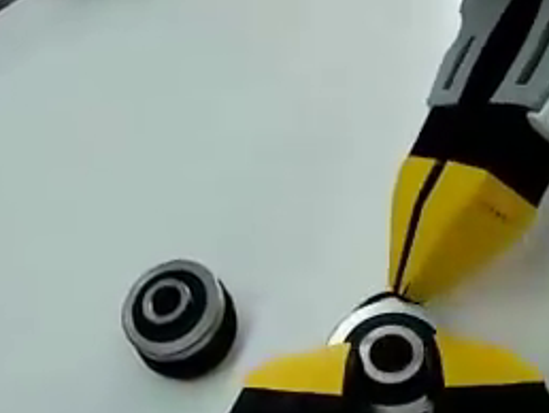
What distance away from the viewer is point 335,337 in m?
0.138

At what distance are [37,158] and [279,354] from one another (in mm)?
248

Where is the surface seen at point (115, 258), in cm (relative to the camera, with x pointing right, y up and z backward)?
(-7.9, -2.7, -21.2)

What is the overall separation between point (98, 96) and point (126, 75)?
32 millimetres

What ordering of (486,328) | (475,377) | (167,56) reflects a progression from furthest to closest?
(167,56)
(486,328)
(475,377)

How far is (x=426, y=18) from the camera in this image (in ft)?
1.009

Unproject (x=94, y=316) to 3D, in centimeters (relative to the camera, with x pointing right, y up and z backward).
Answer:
(-8.4, -5.0, -19.1)

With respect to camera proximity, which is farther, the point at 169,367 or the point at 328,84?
the point at 328,84

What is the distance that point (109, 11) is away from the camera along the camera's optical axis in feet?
1.760

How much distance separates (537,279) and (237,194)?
0.140m

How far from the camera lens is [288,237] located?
19.3cm

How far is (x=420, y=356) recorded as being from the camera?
0.405 ft

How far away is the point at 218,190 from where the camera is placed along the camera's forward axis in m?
0.225

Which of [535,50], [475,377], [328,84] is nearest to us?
[475,377]

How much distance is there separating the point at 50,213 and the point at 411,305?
0.708ft

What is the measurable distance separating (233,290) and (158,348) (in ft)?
0.143

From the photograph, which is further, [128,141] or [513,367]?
[128,141]

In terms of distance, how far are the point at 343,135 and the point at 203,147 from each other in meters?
0.081

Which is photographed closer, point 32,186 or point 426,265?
point 426,265

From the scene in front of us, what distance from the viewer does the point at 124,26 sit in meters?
0.469

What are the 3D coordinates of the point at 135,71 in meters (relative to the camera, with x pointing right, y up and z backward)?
(-0.124, 0.107, -0.361)

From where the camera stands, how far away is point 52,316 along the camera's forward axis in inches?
7.76

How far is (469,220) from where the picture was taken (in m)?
0.119
